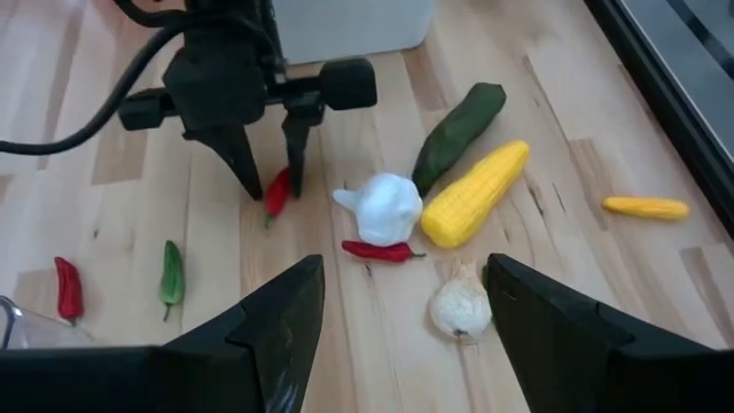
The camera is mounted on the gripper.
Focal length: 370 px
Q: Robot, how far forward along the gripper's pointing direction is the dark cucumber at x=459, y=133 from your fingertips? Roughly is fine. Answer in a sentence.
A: Counting only the direction the gripper points, the dark cucumber at x=459, y=133 is ahead of the jaw tips by 0.22 meters.
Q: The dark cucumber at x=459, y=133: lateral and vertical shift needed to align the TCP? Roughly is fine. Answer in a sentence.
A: Depth aside, aligning with the dark cucumber at x=459, y=133 needs a move of 0.06 meters right and 0.00 meters up.
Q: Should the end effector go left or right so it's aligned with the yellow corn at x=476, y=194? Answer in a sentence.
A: The yellow corn at x=476, y=194 is positioned to the gripper's right.
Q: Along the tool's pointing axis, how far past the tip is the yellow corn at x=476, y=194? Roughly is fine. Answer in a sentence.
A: Looking down the gripper's axis, the fingertips are behind the yellow corn at x=476, y=194 by 0.18 meters.
